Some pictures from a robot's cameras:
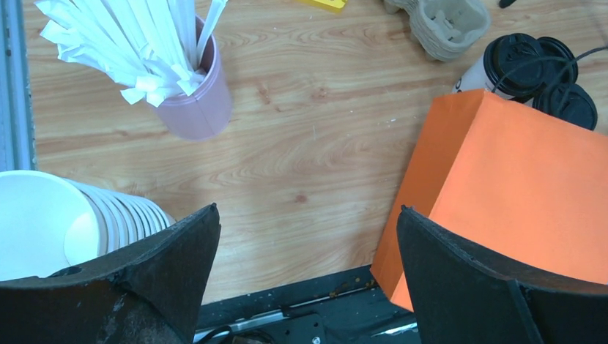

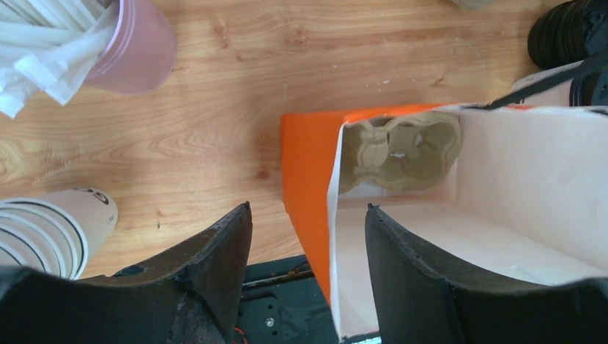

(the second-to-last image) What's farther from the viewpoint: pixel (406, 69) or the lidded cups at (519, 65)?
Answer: Pixel (406, 69)
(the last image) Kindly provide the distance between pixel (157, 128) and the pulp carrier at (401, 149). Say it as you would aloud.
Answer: Thirty centimetres
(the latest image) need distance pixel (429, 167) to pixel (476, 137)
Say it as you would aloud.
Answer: Seven centimetres
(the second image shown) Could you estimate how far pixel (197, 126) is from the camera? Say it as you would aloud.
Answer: Thirty-seven centimetres
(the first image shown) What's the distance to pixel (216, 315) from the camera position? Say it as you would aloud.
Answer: Forty-three centimetres
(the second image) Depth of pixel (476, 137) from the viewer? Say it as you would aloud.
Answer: Thirty-five centimetres
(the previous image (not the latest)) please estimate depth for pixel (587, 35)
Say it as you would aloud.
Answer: Sixty centimetres
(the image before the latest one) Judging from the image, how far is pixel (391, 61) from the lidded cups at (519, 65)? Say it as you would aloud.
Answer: Nineteen centimetres
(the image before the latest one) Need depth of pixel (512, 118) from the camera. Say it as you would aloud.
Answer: Thirty-four centimetres
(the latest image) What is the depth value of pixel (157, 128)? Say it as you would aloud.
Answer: Thirty-seven centimetres
